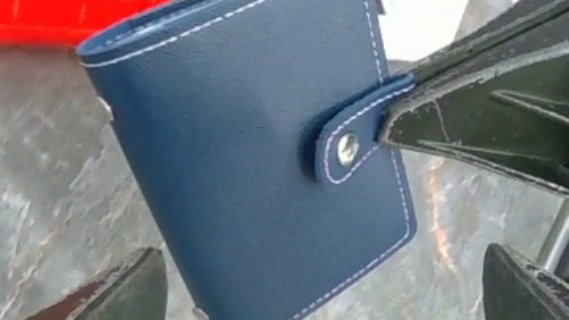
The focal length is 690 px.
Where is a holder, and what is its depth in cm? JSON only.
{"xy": [259, 135], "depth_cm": 18.1}
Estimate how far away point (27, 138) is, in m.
0.316
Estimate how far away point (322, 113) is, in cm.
18.9
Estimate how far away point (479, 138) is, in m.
0.215
